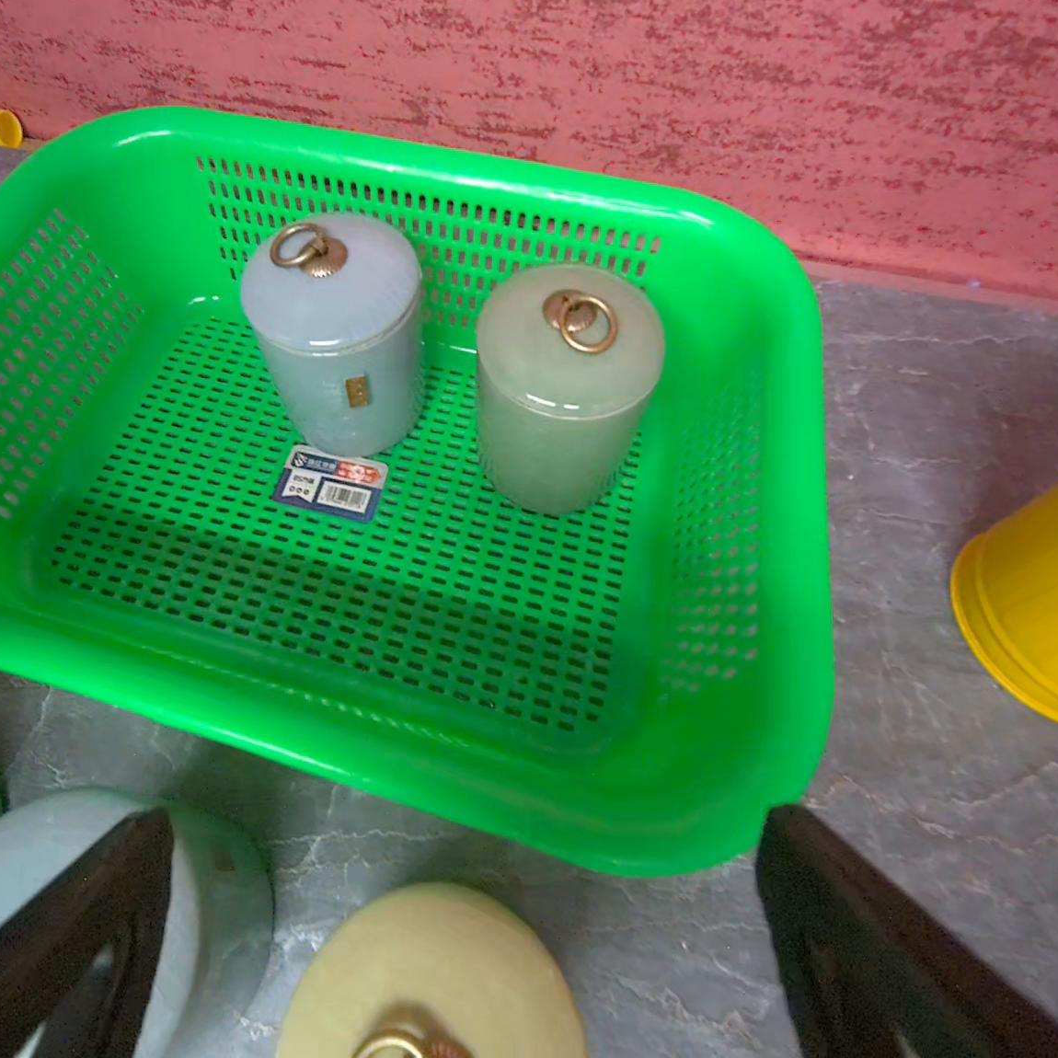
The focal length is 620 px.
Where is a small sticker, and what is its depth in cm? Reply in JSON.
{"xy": [333, 485], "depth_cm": 32.6}
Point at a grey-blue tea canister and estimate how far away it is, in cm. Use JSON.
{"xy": [333, 278], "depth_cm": 26.4}
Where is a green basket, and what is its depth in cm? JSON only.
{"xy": [560, 680], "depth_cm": 27.9}
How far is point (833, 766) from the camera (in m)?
0.265
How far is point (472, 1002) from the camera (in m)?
0.154
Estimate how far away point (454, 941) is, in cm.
16.1
